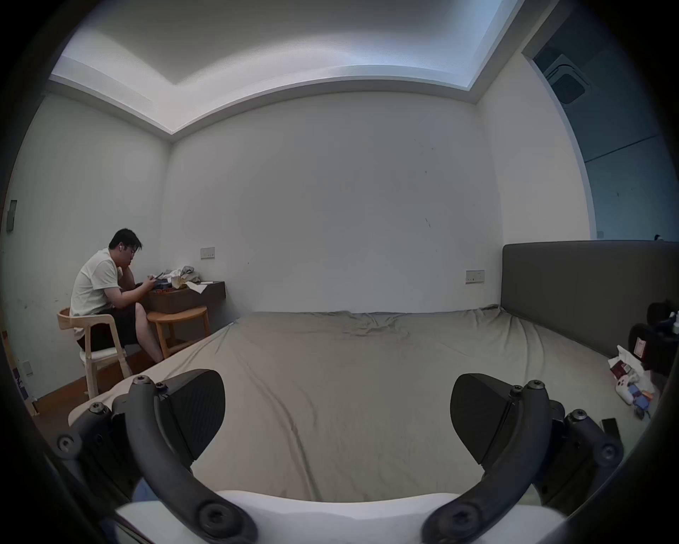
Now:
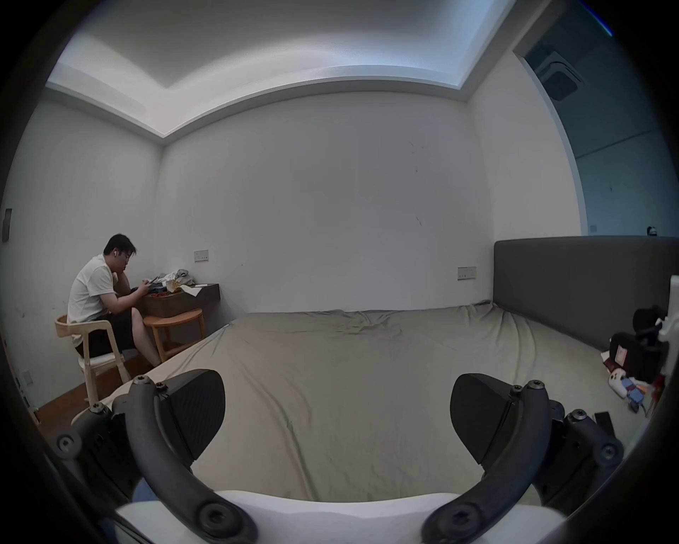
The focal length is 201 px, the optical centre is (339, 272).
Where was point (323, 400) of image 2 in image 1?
[328, 403]
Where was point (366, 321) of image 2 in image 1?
[373, 323]
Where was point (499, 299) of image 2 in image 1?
[507, 304]
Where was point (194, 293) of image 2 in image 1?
[199, 290]
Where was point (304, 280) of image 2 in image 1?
[311, 280]
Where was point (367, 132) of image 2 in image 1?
[377, 132]
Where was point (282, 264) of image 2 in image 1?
[289, 263]
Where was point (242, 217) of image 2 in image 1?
[250, 215]
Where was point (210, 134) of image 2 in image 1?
[219, 132]
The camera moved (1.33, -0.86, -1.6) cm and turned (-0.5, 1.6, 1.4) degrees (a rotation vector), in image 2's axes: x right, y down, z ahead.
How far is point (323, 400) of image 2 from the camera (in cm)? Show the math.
In image 1: (328, 403)
Lens distortion: too large to triangulate
Depth ≈ 52.8 cm
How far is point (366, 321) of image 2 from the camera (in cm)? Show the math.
In image 1: (373, 323)
Lens distortion: small
Without the rotation = (373, 323) rotated by (0.5, -1.6, -1.4) degrees = (368, 320)
Shift in x = 368 - 366 = 2 px, too small to triangulate
Depth ≈ 122.9 cm
